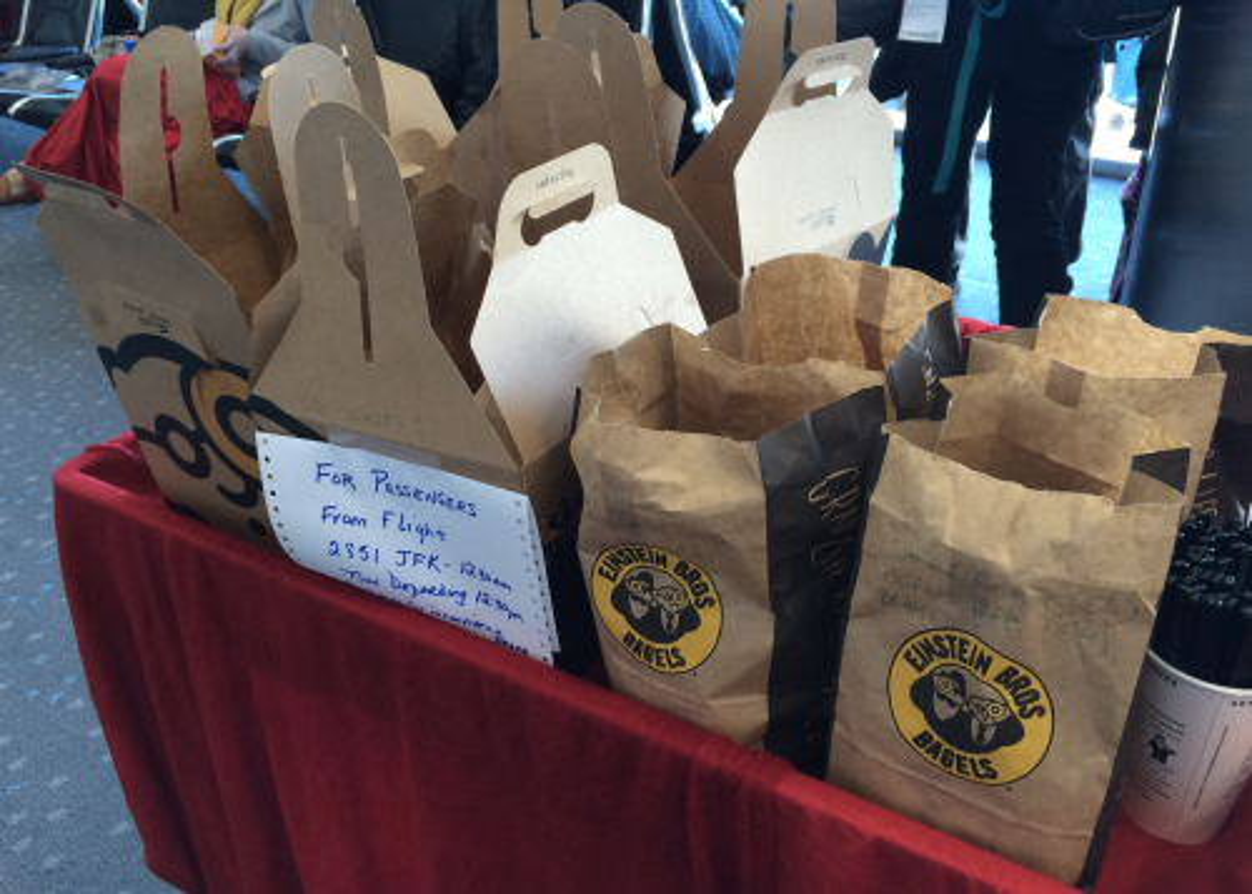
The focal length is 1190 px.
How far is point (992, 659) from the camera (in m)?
0.695
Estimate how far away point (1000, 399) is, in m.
0.778
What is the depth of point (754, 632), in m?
0.775
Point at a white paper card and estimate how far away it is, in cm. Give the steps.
Location: (411, 537)
Edge pixels: (261, 464), (549, 604)
Span in pixels = √((549 - 261)² + (604 - 464)²) = 320 px
Real span ≈ 24.0 cm
Distance = focal length × real span / span in pixels = 1190 × 24.0 / 320 = 89.2 cm
